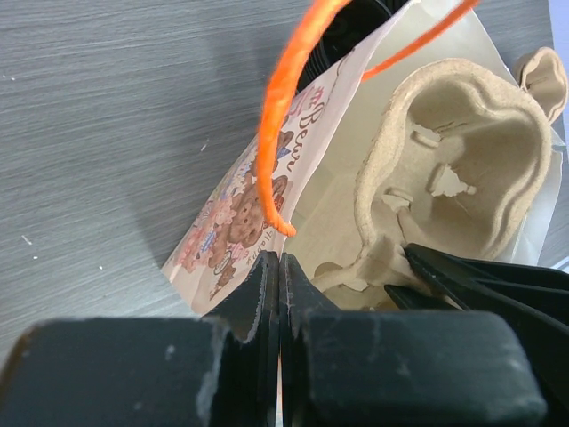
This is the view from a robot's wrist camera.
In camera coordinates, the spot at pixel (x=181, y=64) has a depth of 0.366 metres.
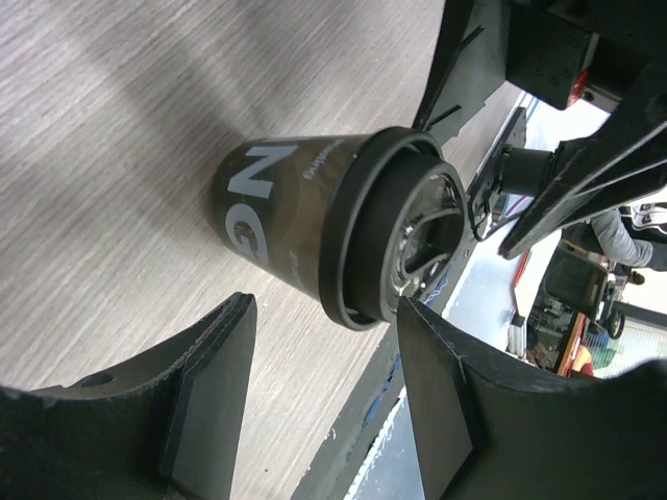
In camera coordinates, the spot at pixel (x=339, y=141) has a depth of 0.168 metres.
